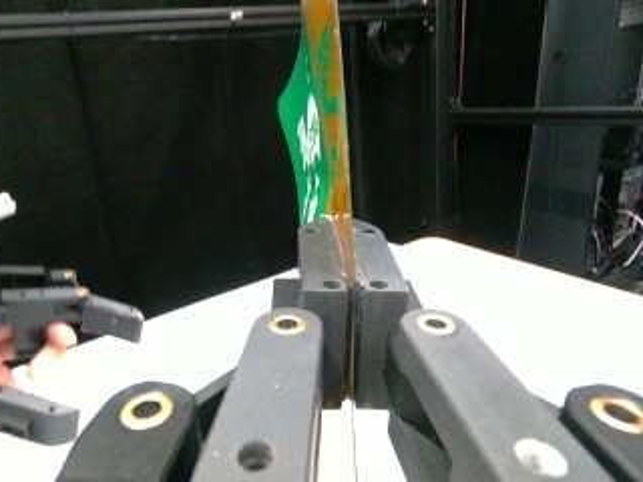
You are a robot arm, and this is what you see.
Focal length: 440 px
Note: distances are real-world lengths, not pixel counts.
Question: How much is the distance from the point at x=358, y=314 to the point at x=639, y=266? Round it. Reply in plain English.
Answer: My estimate is 198 cm.

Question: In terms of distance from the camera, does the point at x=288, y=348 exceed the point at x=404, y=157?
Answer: No.

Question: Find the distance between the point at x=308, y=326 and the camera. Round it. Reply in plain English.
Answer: About 7 cm.

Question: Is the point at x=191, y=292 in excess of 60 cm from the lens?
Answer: Yes.

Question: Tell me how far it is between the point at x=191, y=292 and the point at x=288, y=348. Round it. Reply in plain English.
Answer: About 113 cm.

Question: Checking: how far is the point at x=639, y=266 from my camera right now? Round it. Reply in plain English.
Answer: About 168 cm from the camera.

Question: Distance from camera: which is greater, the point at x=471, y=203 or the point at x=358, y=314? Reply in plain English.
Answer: I'd go with the point at x=471, y=203.

